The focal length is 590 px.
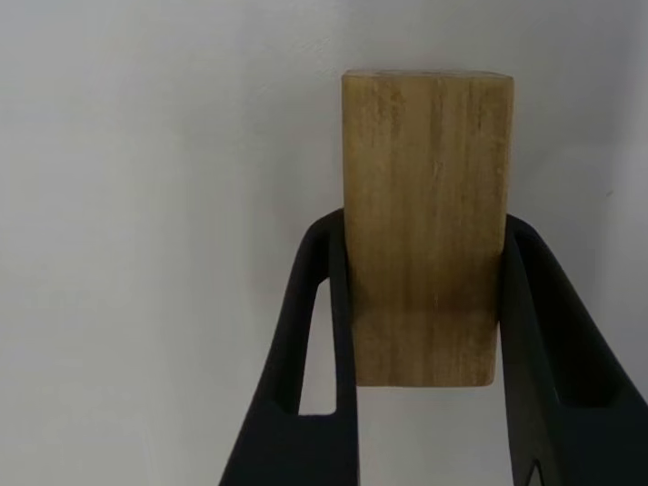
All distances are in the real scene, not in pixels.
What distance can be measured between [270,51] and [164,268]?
0.058 m

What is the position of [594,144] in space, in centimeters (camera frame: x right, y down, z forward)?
(6.0, -2.2, 12.5)

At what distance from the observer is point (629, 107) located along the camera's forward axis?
122mm

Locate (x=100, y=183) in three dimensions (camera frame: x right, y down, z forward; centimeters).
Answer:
(-5.2, -1.4, 14.2)

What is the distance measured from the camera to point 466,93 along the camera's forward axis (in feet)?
0.319

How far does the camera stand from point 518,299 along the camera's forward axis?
0.308 feet

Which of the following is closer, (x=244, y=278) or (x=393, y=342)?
(x=393, y=342)

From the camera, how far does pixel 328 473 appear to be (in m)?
0.068

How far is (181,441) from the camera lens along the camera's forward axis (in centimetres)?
16.6

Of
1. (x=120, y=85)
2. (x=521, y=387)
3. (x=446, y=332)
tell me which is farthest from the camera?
(x=120, y=85)

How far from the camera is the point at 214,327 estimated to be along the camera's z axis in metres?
0.152

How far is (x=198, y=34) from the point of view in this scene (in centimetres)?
12.8

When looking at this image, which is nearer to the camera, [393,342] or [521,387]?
[521,387]

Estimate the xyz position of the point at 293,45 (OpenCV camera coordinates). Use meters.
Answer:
(-0.006, -0.042, 0.126)

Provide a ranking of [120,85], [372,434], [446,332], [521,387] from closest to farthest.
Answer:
1. [521,387]
2. [446,332]
3. [120,85]
4. [372,434]

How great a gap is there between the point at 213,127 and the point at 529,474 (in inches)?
3.81

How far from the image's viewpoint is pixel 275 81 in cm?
12.9

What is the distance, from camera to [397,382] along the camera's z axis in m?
0.116

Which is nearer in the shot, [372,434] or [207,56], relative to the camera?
[207,56]

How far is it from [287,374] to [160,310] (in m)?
0.076

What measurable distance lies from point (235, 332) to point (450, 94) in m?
0.085

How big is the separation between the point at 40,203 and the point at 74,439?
0.227 ft

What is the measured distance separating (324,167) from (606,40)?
0.066 meters
